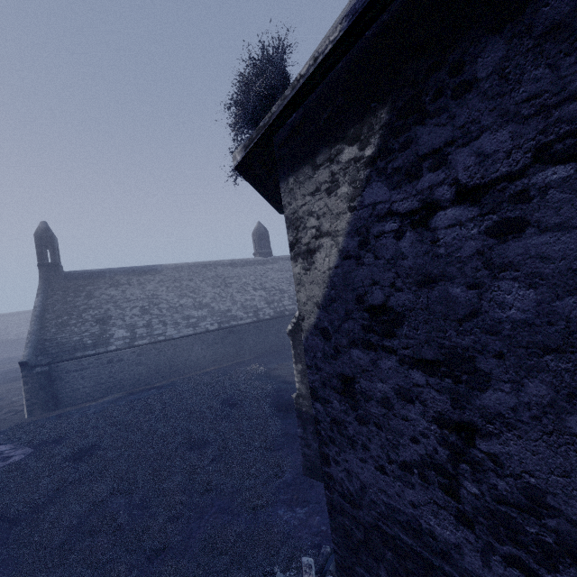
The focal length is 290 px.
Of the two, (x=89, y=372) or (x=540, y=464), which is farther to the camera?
(x=89, y=372)

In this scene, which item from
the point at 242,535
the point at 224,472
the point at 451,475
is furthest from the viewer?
the point at 224,472

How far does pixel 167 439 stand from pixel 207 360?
11.8m

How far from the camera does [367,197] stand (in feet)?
9.32

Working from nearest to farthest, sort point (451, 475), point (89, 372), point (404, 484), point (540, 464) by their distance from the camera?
point (540, 464) → point (451, 475) → point (404, 484) → point (89, 372)

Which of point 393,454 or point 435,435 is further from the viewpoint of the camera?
point 393,454

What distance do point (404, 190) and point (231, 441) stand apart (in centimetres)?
998

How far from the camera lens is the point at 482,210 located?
78.5 inches

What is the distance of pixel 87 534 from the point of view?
670 centimetres

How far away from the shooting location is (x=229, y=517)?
6.88 metres

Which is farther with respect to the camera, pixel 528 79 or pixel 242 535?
pixel 242 535

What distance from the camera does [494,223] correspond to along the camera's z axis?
1.94 meters

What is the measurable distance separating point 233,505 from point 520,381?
24.0ft

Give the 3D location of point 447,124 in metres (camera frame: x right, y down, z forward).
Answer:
(1.17, -1.20, 2.12)

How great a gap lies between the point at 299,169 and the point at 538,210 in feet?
8.65

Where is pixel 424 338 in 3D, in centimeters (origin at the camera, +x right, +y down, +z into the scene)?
(118, 43, 250)

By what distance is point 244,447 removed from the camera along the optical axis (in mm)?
9227

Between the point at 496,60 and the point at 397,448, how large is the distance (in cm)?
325

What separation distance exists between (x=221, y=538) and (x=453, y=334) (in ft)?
21.6

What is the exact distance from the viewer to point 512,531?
6.85ft

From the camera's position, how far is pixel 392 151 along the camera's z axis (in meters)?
2.54

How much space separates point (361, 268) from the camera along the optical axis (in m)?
3.03

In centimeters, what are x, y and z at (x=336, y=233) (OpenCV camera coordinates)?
(55, -62, 328)
